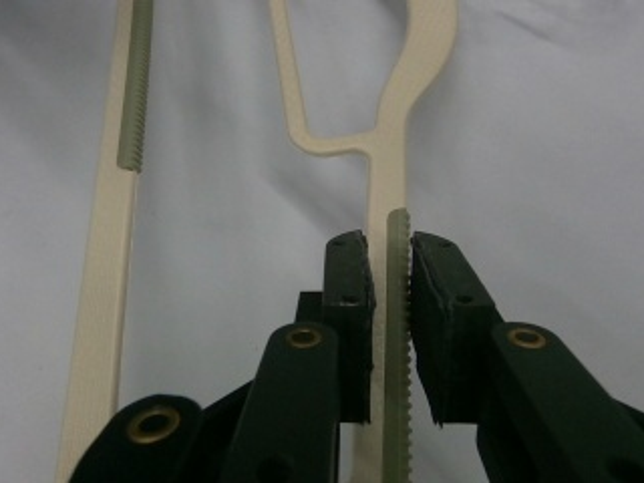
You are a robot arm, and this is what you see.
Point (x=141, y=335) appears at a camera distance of 140 mm.
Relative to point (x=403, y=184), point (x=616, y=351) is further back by 28 mm.
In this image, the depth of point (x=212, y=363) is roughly 135 mm.
